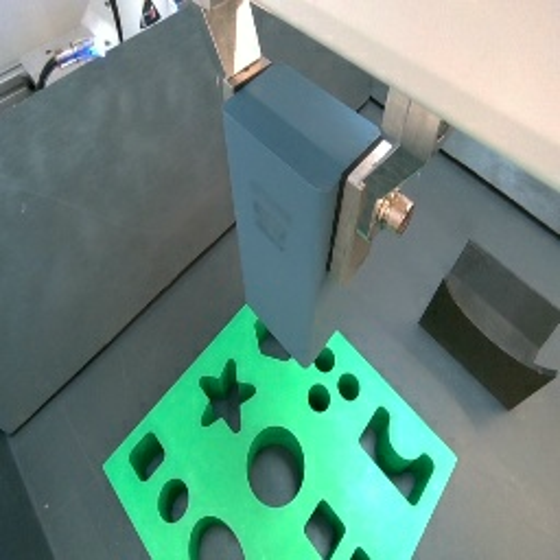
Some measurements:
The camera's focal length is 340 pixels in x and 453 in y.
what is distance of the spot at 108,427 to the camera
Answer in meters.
About 0.366 m from the camera.
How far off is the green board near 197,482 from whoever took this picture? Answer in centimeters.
About 29.9 cm.
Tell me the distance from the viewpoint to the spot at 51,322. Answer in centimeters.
The depth is 36.7 cm.
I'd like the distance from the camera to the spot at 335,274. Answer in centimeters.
Maybe 13.2 cm.
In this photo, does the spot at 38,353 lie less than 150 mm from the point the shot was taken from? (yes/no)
No
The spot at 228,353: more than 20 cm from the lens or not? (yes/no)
Yes
